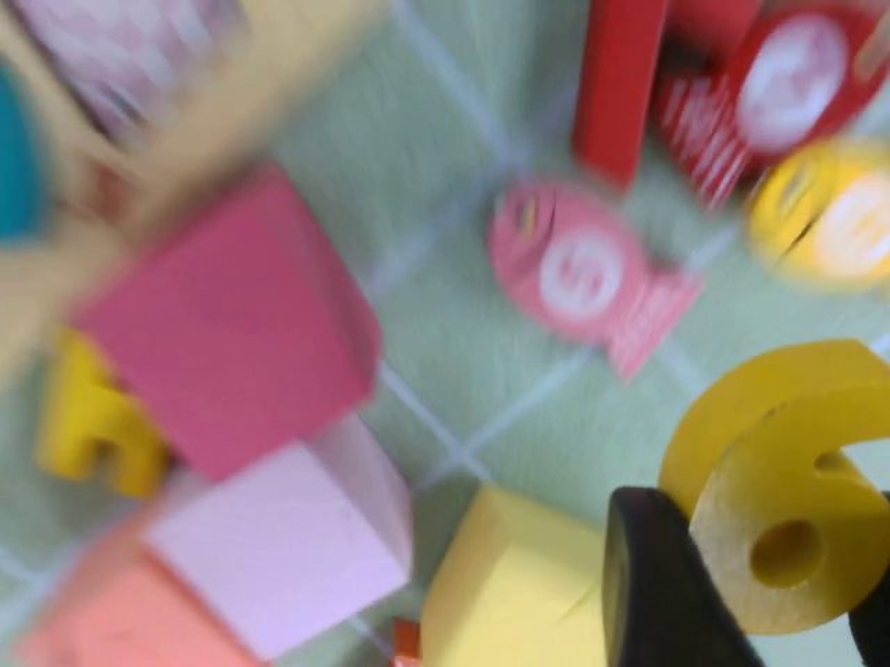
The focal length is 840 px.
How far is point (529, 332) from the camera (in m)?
0.186
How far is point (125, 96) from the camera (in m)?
0.165
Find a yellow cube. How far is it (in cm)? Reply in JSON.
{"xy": [515, 594], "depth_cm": 17.7}
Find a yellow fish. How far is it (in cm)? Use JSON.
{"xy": [821, 209], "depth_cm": 17.0}
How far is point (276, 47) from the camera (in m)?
0.164
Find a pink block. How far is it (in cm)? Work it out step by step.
Position in the image: (242, 332)
Endpoints: (149, 409), (341, 262)
Apparent size = sqrt((341 - 149)^2 + (409 - 262)^2) = 242 px
True size ≈ 4.7 cm
Distance = focal length * true size / apparent size = 840 * 4.7 / 242 = 16.3 cm
